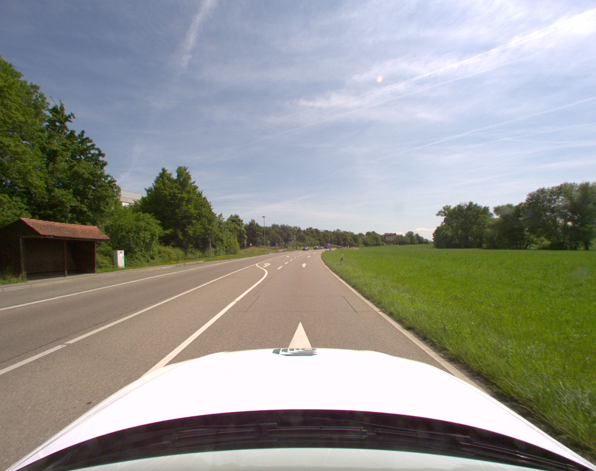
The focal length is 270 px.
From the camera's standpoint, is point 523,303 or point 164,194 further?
point 164,194

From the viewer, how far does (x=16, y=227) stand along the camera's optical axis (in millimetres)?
13013

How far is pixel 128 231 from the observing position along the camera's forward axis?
22.2m

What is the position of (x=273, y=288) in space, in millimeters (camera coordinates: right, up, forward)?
(-928, -1985, 10011)

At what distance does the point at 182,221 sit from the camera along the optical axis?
113 ft

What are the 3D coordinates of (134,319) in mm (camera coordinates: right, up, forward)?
(-3521, -1785, 5613)

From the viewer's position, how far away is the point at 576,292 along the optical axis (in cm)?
752

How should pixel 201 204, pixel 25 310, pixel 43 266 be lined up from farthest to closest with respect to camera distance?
pixel 201 204
pixel 43 266
pixel 25 310

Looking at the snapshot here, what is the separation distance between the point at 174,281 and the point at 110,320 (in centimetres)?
717

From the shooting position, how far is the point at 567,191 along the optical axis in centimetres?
7458

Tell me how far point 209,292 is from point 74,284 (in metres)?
7.37

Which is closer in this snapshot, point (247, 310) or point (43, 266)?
point (247, 310)

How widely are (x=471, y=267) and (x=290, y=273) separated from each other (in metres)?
10.5

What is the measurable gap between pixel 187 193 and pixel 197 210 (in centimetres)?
264

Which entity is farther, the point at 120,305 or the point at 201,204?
the point at 201,204

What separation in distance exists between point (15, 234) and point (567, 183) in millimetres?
108239

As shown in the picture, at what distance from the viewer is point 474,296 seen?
25.0 feet

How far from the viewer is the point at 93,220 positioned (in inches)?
852

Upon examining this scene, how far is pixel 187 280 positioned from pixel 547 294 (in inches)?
520

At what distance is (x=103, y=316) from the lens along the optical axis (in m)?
5.88

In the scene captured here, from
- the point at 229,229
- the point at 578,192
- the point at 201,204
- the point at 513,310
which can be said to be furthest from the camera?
the point at 578,192

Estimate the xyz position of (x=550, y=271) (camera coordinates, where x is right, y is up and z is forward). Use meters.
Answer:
(11.27, -1.59, 12.34)

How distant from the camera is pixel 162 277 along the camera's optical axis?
1434 cm
